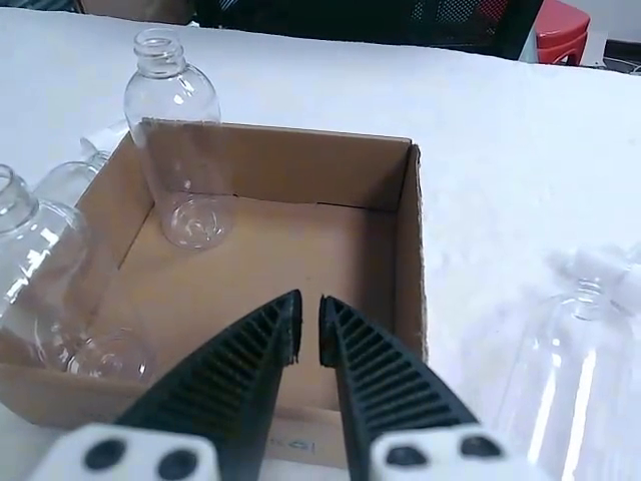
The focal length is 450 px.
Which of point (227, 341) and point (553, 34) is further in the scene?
point (553, 34)

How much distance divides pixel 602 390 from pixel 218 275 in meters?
0.204

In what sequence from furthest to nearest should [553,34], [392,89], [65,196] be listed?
1. [553,34]
2. [392,89]
3. [65,196]

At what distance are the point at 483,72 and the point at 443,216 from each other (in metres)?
0.195

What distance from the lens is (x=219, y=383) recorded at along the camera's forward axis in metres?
0.094

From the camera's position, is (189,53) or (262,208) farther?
(189,53)

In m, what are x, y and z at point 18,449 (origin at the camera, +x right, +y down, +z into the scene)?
(-0.133, 0.089, 0.192)

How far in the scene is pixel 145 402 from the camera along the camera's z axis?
0.087 m

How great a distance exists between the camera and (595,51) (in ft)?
7.285

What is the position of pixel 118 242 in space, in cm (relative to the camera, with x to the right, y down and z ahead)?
(-11.6, 0.1, 24.9)

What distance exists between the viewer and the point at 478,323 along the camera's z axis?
0.242 meters

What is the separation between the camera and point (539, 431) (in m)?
0.206

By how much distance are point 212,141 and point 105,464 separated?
0.179m

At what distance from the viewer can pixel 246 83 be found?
0.388 metres

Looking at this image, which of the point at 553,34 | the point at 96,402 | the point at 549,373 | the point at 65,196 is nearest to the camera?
the point at 96,402

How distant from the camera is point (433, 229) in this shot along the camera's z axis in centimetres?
28.6

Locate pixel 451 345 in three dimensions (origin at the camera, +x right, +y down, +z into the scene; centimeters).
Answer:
(6.3, 5.4, 23.3)

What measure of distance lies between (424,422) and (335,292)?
6.44 inches

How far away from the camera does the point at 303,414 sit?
0.481ft

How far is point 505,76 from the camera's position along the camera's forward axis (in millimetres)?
411

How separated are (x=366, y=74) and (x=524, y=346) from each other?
0.274m

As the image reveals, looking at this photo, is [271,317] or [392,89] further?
[392,89]

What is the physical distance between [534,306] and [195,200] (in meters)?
0.194
